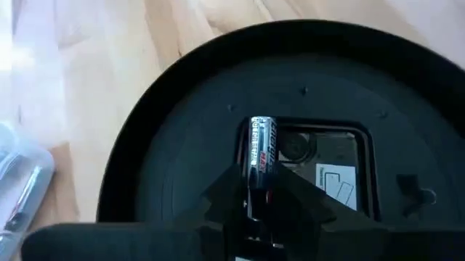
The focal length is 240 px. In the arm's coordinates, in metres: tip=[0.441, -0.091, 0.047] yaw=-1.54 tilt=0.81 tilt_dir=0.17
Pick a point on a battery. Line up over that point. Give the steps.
Battery: at (259, 148)
Spot straight below the gripper: (256, 173)
Error right in the image ≈ 0.003 m
Error up in the image ≈ 0.007 m
Image right, in the arm's axes = (cos(yaw), sin(yaw)) = (cos(-1.54), sin(-1.54)) = (0.031, -1.000)
Image up, in the arm's axes = (-sin(yaw), cos(yaw)) = (1.000, 0.031)
Move = error right · image right + error up · image up = 0.003 · (0.031, -1.000) + 0.007 · (1.000, 0.031) = (0.007, -0.003) m
Goal = tip + move = (0.441, -0.091) + (0.007, -0.003) = (0.448, -0.094) m
Distance to move = √(0.007² + (-0.003)²) = 0.008 m
Lined up already (within 0.02 m)? 0.008 < 0.02, so yes
